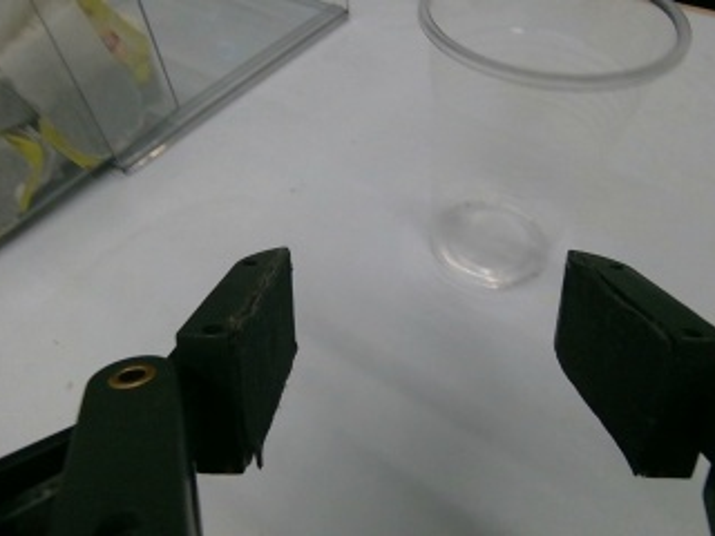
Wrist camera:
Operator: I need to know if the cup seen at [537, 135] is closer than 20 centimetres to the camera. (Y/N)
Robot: Y
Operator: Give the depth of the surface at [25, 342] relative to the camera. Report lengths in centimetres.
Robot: Approx. 17.9 centimetres
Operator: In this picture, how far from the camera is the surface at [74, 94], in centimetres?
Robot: Approx. 19.9 centimetres
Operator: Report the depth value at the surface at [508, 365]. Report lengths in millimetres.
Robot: Approx. 165 millimetres
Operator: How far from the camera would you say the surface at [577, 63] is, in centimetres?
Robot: Approx. 14.3 centimetres
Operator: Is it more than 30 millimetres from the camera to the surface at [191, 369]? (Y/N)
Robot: Y
